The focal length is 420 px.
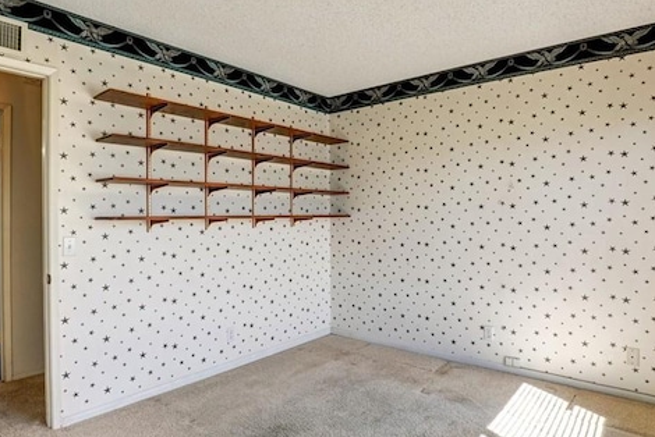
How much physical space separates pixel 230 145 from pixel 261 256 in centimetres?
102

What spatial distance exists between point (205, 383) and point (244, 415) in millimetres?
654

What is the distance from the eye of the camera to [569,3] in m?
2.49

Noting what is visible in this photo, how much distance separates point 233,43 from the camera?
9.79 feet

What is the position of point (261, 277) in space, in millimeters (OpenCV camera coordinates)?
(-604, 537, 3750)

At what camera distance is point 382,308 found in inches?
161

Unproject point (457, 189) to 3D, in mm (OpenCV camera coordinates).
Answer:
(1109, -243, 3603)

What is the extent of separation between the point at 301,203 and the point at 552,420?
2686mm

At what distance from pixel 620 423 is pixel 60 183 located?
3.67 metres

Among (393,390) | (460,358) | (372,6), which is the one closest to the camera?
(372,6)

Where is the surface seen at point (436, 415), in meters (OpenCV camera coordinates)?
(0.69, 1.25, 2.64)

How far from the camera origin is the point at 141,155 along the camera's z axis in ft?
9.44

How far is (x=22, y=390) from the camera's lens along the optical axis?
3.00 m

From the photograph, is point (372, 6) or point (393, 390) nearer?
point (372, 6)

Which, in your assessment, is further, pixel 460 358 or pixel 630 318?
pixel 460 358

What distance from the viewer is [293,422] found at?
99.7 inches

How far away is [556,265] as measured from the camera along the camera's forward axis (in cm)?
314

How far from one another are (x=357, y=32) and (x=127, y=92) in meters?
1.54

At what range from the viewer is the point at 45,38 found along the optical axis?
2.43m

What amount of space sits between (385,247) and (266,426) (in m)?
2.07

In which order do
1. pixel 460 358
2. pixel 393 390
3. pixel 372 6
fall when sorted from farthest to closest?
1. pixel 460 358
2. pixel 393 390
3. pixel 372 6

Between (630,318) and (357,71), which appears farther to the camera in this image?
(357,71)

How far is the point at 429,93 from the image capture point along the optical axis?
376 centimetres
